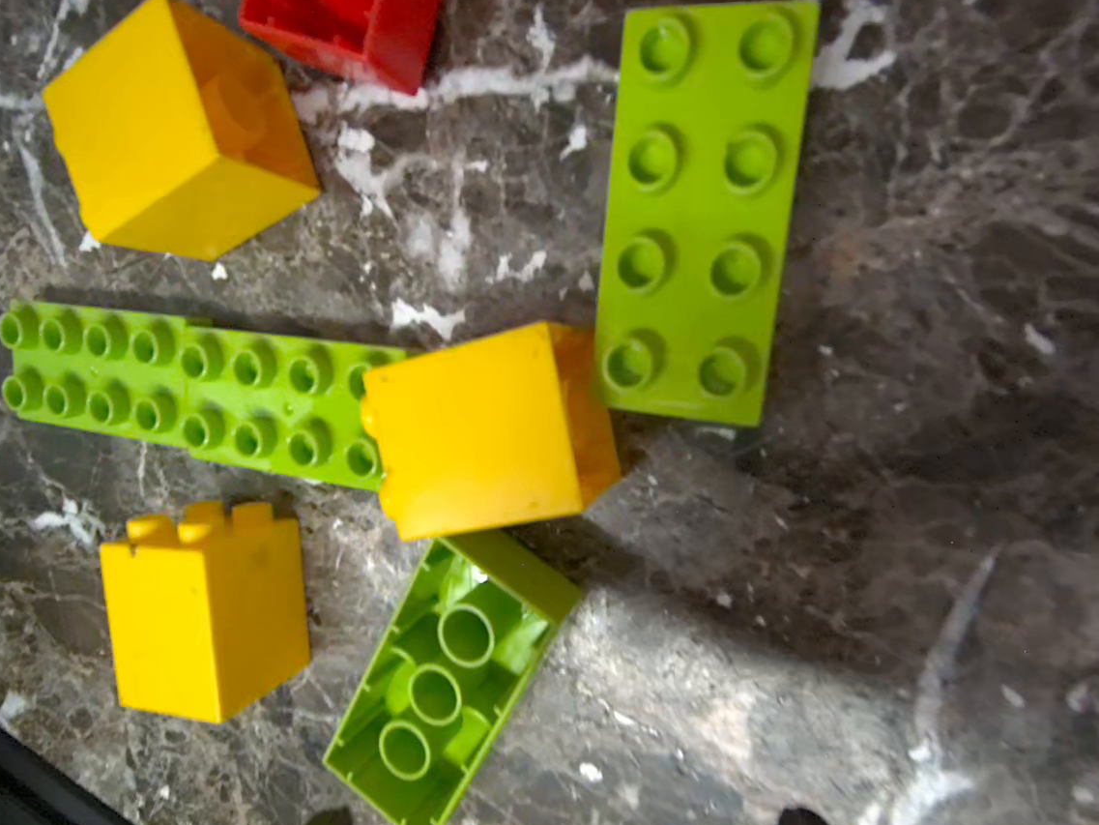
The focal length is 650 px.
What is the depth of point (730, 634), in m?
0.141
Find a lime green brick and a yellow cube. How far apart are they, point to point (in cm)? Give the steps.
Lime green brick: at (716, 62), depth: about 10.8 cm
Yellow cube: at (182, 147), depth: about 13.0 cm
Difference in the image plane: about 10.2 cm
Depth difference = 13.0 - 10.8 = 2.2 cm
Straight-line distance = sqrt(difference in the image plane^2 + depth difference^2) = sqrt(10.2^2 + 2.2^2) = 10.4 cm
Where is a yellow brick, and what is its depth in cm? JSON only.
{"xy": [484, 417], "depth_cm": 11.8}
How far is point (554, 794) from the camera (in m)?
0.161
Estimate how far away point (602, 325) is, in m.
0.121
